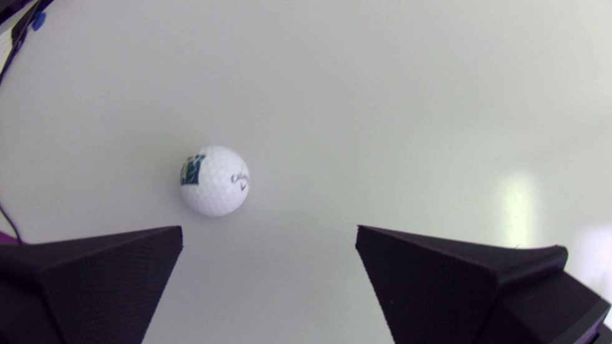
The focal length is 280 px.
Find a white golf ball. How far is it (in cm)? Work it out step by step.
Pixel: (214, 178)
Opposite edges: (214, 146), (214, 216)
Size in the image = 216 - 146 = 70 px
Real size ≈ 4.1 cm
Distance from the camera = focal length * real size / size in the image = 280 * 4.1 / 70 = 16.4 cm
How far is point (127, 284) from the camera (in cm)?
6.8
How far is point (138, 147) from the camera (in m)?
0.213
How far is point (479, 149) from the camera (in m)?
0.173
